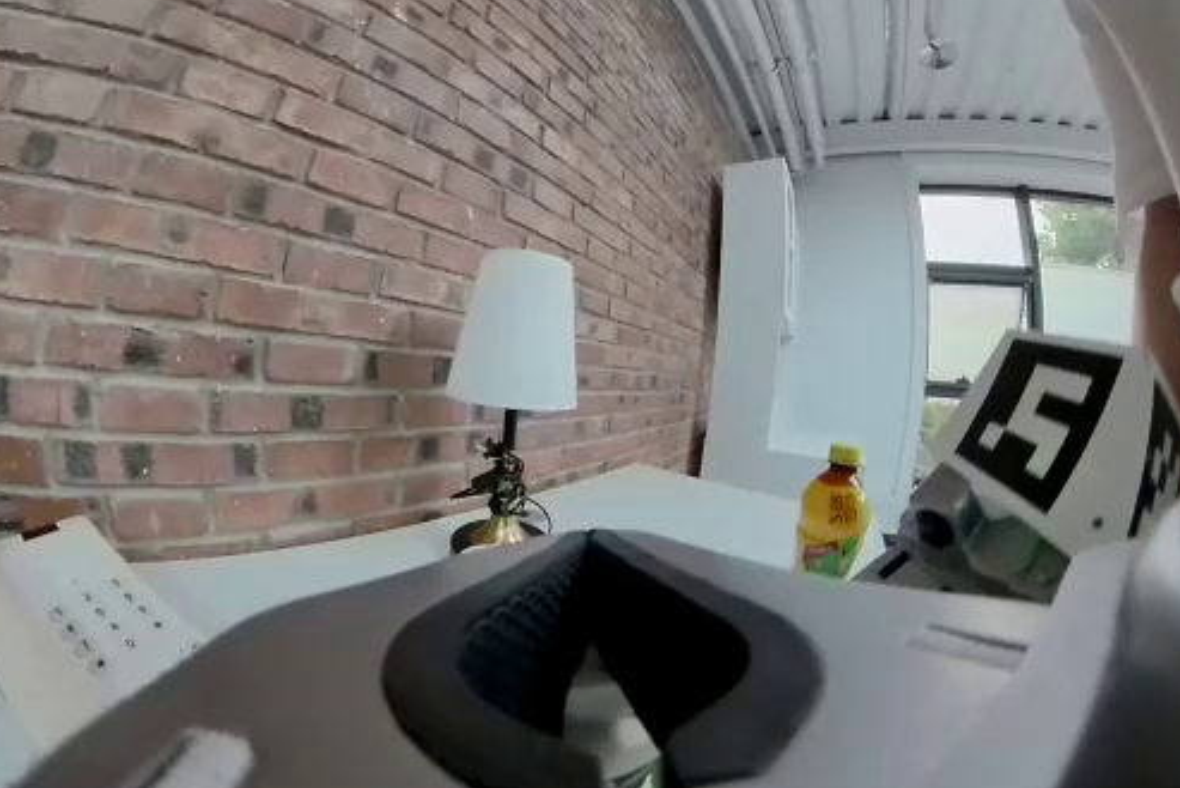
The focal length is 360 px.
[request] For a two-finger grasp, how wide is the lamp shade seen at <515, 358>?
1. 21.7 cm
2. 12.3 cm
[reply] 2
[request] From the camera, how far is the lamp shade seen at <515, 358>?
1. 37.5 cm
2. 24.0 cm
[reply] 1
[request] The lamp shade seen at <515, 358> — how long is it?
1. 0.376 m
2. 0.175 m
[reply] 2
